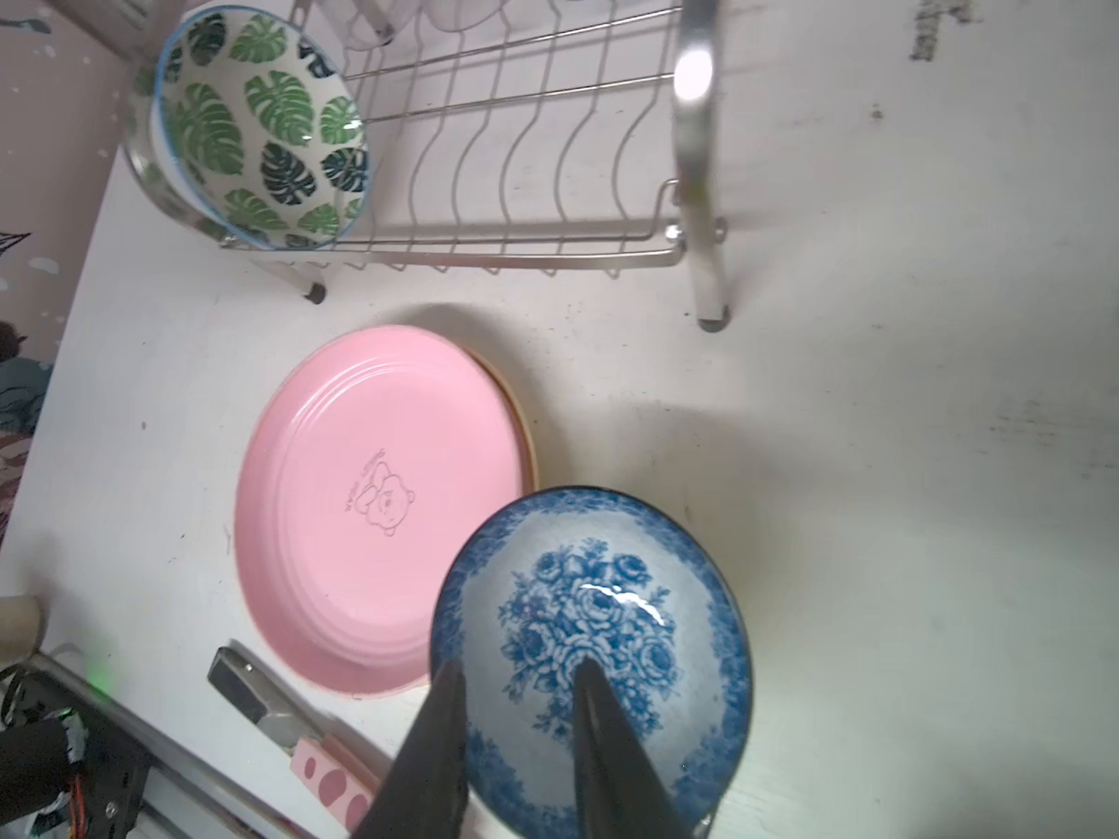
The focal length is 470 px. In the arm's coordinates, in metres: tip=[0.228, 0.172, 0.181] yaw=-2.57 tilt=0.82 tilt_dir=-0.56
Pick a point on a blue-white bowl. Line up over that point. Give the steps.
Blue-white bowl: pixel (580, 578)
Where the gripper would land: (634, 607)
Error right in the image ≈ -0.021 m
Error up in the image ≈ 0.011 m
Image right, in the arm's axes = (cos(yaw), sin(yaw)) = (cos(-2.57), sin(-2.57)) = (-0.841, -0.541)
Image up, in the arm's axes = (-sin(yaw), cos(yaw)) = (0.541, -0.841)
Move = error right × image right + error up × image up = -0.021 × (-0.841, -0.541) + 0.011 × (0.541, -0.841) = (0.024, 0.002) m
New position = tip + move = (0.228, 0.172) + (0.024, 0.002) = (0.252, 0.174) m
Distance to move = √(0.024² + 0.002²) = 0.024 m
Already lined up (within 0.02 m)? 0.024 ≥ 0.02, so no
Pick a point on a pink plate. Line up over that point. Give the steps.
Pink plate: pixel (384, 461)
Where the gripper would land: (634, 607)
Error right in the image ≈ -0.157 m
Error up in the image ≈ 0.074 m
Image right, in the arm's axes = (cos(yaw), sin(yaw)) = (cos(-2.57), sin(-2.57)) = (-0.841, -0.541)
Image up, in the arm's axes = (-sin(yaw), cos(yaw)) = (0.541, -0.841)
Move = error right × image right + error up × image up = -0.157 × (-0.841, -0.541) + 0.074 × (0.541, -0.841) = (0.172, 0.023) m
New position = tip + move = (0.228, 0.172) + (0.172, 0.023) = (0.400, 0.195) m
Distance to move = √(0.172² + 0.023²) = 0.174 m
Already lined up (within 0.02 m)? 0.174 ≥ 0.02, so no
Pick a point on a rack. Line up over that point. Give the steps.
Rack: pixel (533, 167)
Where the gripper would land: (634, 607)
Error right in the image ≈ -0.057 m
Error up in the image ≈ 0.260 m
Image right, in the arm's axes = (cos(yaw), sin(yaw)) = (cos(-2.57), sin(-2.57)) = (-0.841, -0.541)
Image up, in the arm's axes = (-sin(yaw), cos(yaw)) = (0.541, -0.841)
Move = error right × image right + error up × image up = -0.057 × (-0.841, -0.541) + 0.260 × (0.541, -0.841) = (0.189, -0.188) m
New position = tip + move = (0.228, 0.172) + (0.189, -0.188) = (0.417, -0.016) m
Distance to move = √(0.189² + (-0.188)²) = 0.267 m
Already lined up (within 0.02 m)? 0.267 ≥ 0.02, so no
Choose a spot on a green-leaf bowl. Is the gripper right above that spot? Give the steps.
Green-leaf bowl: pixel (258, 109)
Where the gripper would land: (634, 607)
Error right in the image ≈ -0.210 m
Error up in the image ≈ 0.283 m
Image right, in the arm's axes = (cos(yaw), sin(yaw)) = (cos(-2.57), sin(-2.57)) = (-0.841, -0.541)
Image up, in the arm's axes = (-sin(yaw), cos(yaw)) = (0.541, -0.841)
Move = error right × image right + error up × image up = -0.210 × (-0.841, -0.541) + 0.283 × (0.541, -0.841) = (0.330, -0.124) m
New position = tip + move = (0.228, 0.172) + (0.330, -0.124) = (0.558, 0.048) m
Distance to move = √(0.330² + (-0.124)²) = 0.353 m
Lined up (within 0.02 m)? 0.353 ≥ 0.02, so no
